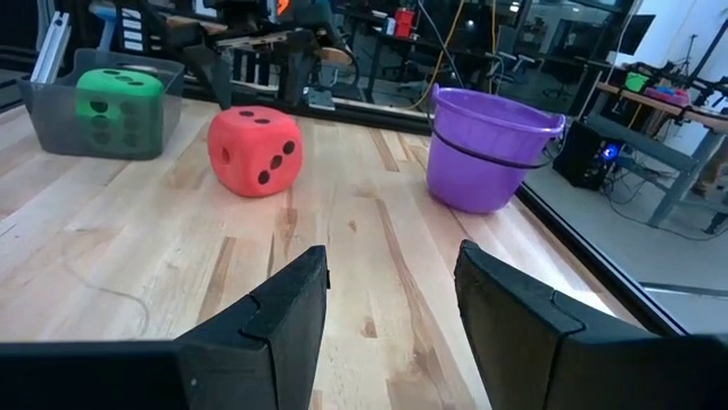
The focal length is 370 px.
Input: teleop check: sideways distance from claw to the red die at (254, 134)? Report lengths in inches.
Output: left by 4.6
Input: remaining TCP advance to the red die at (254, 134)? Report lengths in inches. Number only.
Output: 10.9
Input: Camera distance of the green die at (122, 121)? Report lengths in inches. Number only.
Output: 16.2
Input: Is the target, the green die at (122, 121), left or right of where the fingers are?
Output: left
